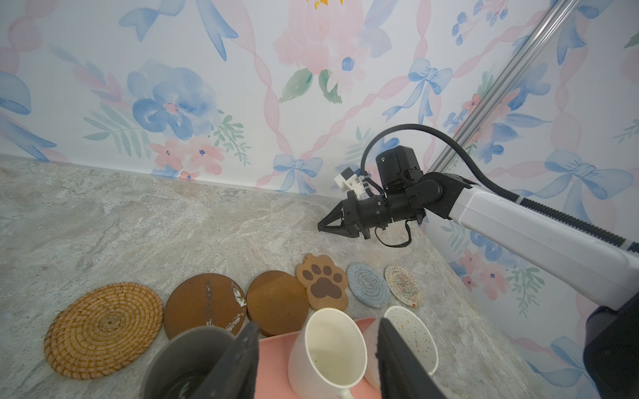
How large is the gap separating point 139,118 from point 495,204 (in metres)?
0.622

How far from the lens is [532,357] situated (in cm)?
55.7

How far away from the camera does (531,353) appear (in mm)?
559

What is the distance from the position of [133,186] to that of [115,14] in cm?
26.5

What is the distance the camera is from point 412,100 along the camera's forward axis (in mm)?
619

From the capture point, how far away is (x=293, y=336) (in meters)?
0.353

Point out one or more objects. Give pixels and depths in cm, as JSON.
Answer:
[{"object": "grey cup", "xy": [186, 352], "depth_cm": 22.5}]

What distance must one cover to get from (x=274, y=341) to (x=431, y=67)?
67.8 centimetres

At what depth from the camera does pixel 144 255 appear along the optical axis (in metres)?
0.358

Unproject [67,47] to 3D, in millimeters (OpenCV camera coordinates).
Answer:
(-384, -230, 349)

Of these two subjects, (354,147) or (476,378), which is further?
(354,147)

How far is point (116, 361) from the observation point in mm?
258

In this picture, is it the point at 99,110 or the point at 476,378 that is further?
the point at 476,378

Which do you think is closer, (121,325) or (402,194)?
(121,325)

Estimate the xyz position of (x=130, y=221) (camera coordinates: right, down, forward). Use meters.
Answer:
(-0.319, 0.027, 0.389)

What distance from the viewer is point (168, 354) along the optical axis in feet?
0.653

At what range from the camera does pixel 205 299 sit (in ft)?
1.102

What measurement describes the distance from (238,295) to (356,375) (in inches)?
8.10
